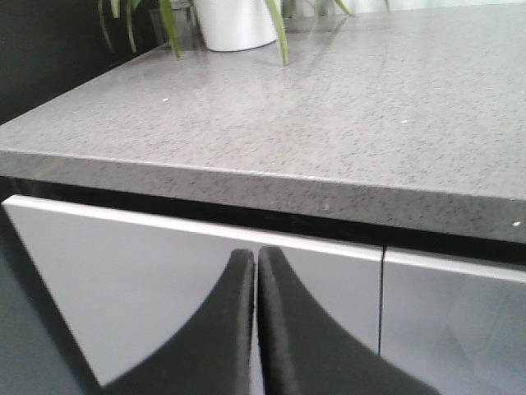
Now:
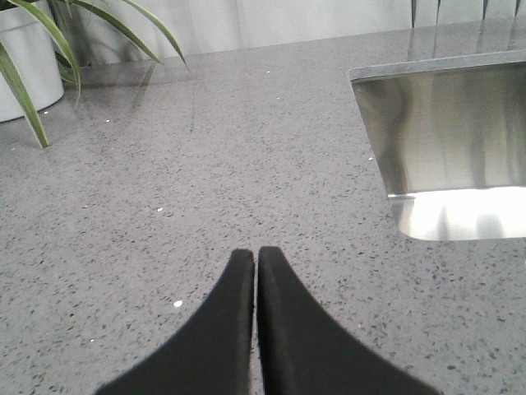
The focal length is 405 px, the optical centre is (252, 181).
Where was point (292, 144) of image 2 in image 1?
[496, 73]
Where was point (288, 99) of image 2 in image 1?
[486, 45]
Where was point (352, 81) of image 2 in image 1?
out of view
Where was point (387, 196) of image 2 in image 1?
out of view
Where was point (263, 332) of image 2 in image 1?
on the gripper
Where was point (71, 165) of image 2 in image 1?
[310, 77]
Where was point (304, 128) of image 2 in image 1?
[506, 64]
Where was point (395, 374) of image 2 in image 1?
on the gripper
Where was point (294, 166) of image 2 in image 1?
[502, 85]
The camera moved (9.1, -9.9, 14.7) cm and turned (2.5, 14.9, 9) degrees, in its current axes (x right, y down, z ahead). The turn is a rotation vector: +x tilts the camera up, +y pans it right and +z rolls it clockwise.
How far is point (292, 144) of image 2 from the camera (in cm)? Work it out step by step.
Match in image 1: (496, 73)
Lens distortion: small
Without the rotation = (496, 73) rotated by (-2.5, -14.9, -9) degrees = (352, 77)
Shift in y = 77 - 144 = -67 px
Pixels from centre = 77 - 181 = -104 px
Depth = (focal length * move down - pixels from centre * move ahead) / shift = (405 * (-9.9) - (-104) * 14.7) / (-67) = (-4009.5 - (-1528.8)) / (-67) = -2480.7 / (-67) = 37.0 cm
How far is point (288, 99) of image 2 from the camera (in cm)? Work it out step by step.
Match in image 1: (486, 45)
Lens distortion: small
Without the rotation = (486, 45) rotated by (-2.5, -14.9, -9) degrees = (340, 53)
Shift in x = 340 - 288 = 52 px
Pixels from centre = 340 - 252 = 88 px
Depth = (focal length * move right - pixels from centre * move ahead) / shift = (405 * 9.1 - 88 * 14.7) / 52 = (3685.5 - 1293.6) / 52 = 2391.9 / 52 = 46.0 cm
